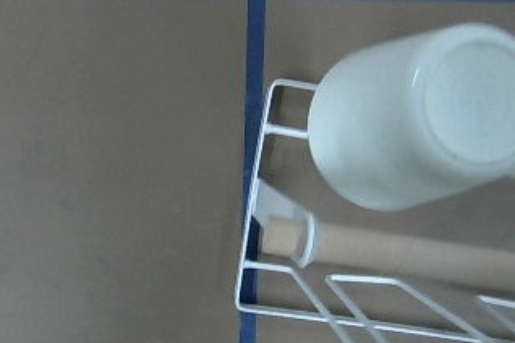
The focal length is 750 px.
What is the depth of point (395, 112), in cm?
27.6
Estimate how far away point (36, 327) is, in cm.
44.8
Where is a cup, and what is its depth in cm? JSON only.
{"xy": [421, 118], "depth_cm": 26.9}
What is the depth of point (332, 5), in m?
0.42
